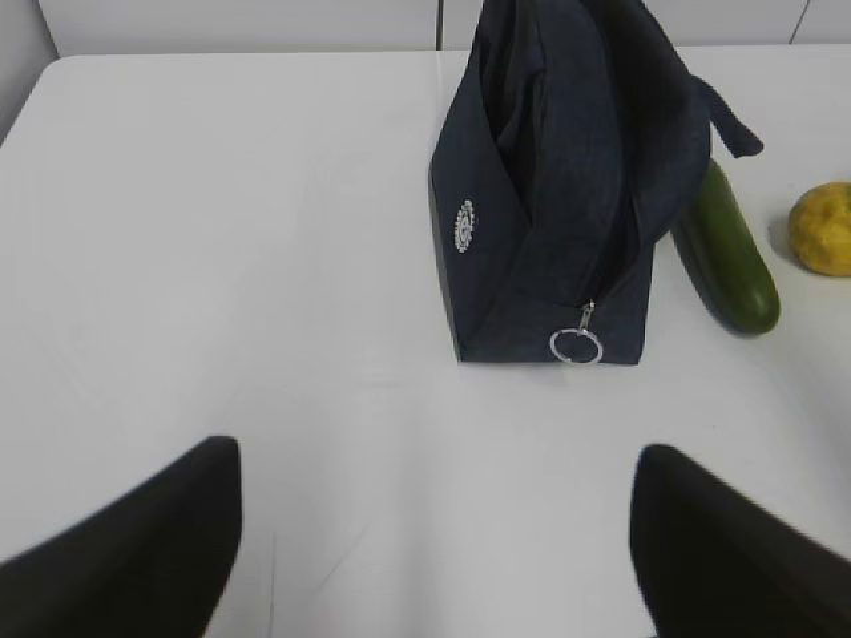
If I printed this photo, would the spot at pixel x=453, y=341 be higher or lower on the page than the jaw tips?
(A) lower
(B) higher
(B) higher
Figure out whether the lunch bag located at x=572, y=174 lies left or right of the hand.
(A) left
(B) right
(B) right
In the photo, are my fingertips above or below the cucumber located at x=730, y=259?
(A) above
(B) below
(B) below
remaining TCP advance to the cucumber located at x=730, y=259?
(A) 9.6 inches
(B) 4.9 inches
(A) 9.6 inches
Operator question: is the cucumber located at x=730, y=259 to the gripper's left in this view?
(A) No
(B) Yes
(A) No
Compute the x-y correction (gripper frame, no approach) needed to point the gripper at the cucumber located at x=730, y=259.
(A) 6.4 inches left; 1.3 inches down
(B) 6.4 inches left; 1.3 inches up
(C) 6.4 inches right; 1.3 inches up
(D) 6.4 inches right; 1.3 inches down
(D) 6.4 inches right; 1.3 inches down
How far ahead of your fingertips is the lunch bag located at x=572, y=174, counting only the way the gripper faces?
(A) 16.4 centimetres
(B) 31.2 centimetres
(A) 16.4 centimetres
